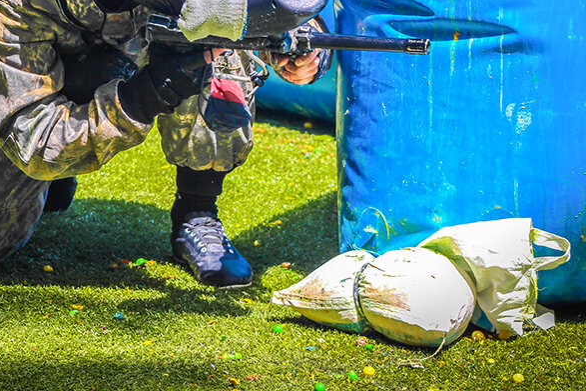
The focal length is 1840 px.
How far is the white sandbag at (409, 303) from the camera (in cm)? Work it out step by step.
Edge pixels: (357, 297), (474, 297)
Real size ≈ 34.2 cm
Apparent size = 474 − 357 = 117 px
Distance from the camera = focal length × real size / apparent size = 1840 × 34.2 / 117 = 537.8 cm
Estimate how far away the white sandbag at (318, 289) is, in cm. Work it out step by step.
Edge pixels: (271, 300), (373, 257)
Real size ≈ 34.5 cm
Apparent size = √((373 − 271)² + (300 − 257)²) = 111 px
Distance from the camera = focal length × real size / apparent size = 1840 × 34.5 / 111 = 571.9 cm
